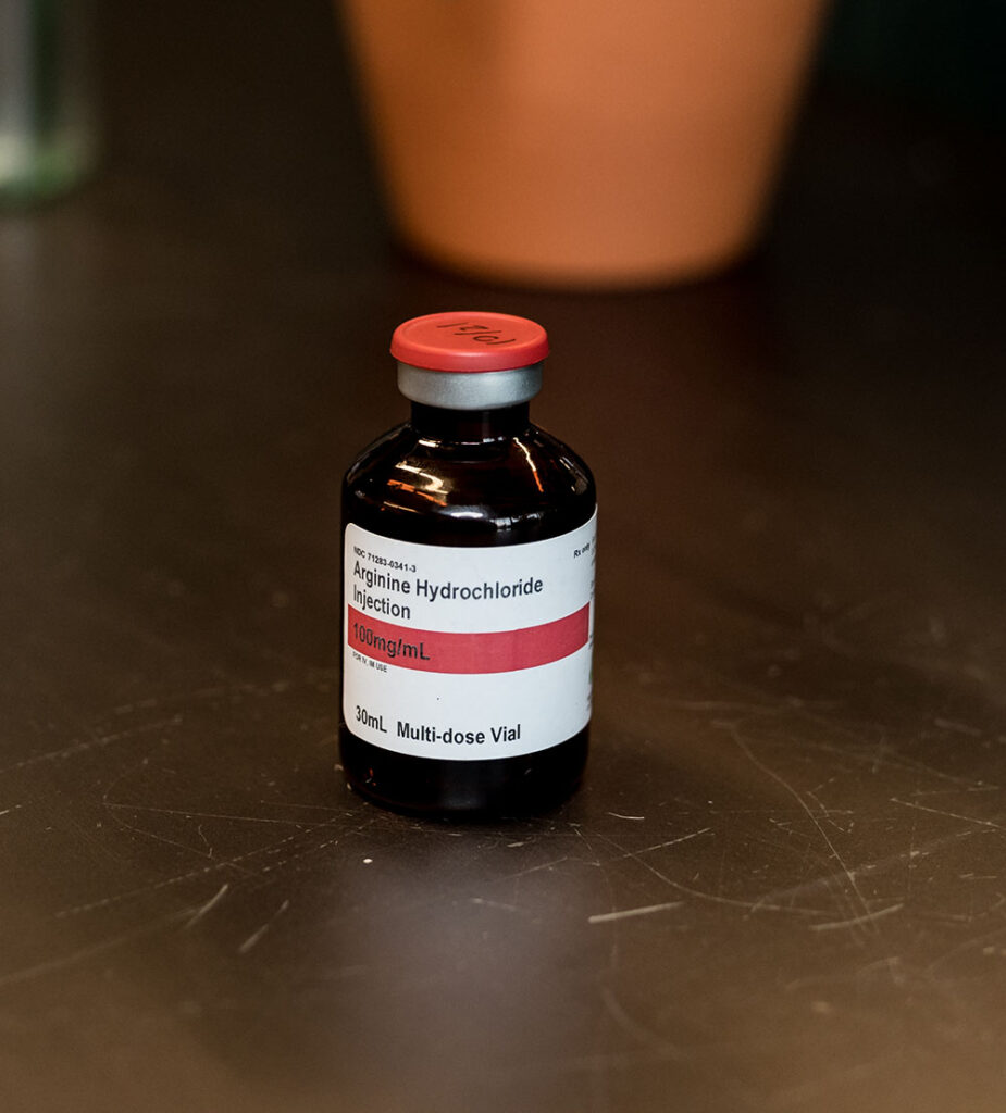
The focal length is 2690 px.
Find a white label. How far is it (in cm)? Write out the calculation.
Position in the image: (467, 645)
Edges: (345, 653), (592, 634)
Apparent size = √((592 − 345)² + (653 − 634)²) = 248 px
Real size ≈ 3.6 cm
Distance = focal length × real size ÷ apparent size = 2690 × 3.6 ÷ 248 = 39.0 cm
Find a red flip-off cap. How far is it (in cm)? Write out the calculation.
Position in the image: (469, 341)
Edges: (392, 341), (547, 341)
Apparent size = 547 − 392 = 155 px
Real size ≈ 2.2 cm
Distance = focal length × real size ÷ apparent size = 2690 × 2.2 ÷ 155 = 38.2 cm
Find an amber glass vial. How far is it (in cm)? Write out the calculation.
Position in the image: (466, 585)
Edges: (466, 812), (470, 313)
Apparent size = √((470 − 466)² + (812 − 313)²) = 499 px
Real size ≈ 7.2 cm
Distance = focal length × real size ÷ apparent size = 2690 × 7.2 ÷ 499 = 38.8 cm
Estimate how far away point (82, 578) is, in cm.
49.5
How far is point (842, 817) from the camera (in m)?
0.41
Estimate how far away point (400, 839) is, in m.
0.40
